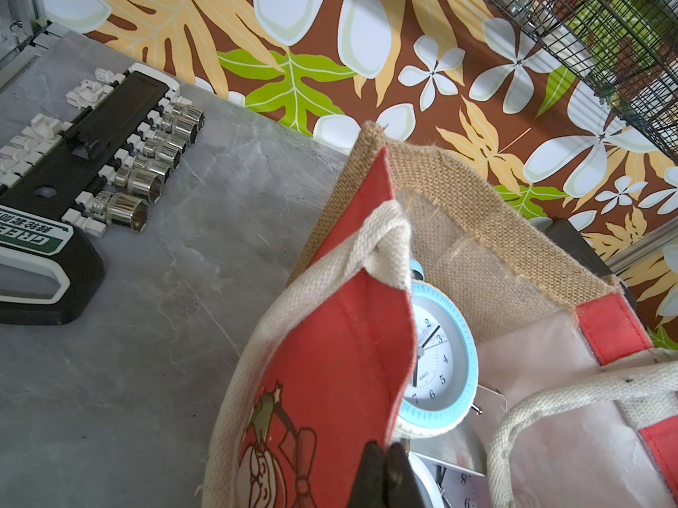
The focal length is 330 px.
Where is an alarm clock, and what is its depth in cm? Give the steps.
Position in the image: (444, 382)
Edge pixels: (432, 436), (449, 298)
Size in pixels = √((449 − 432)² + (436 − 298)²) = 139 px
True size ≈ 7.4 cm
Depth = focal length × true size ÷ size in pixels = 330 × 7.4 ÷ 139 = 17.6 cm
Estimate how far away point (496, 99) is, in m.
0.531
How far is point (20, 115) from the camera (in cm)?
31.2
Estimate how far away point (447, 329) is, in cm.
20.1
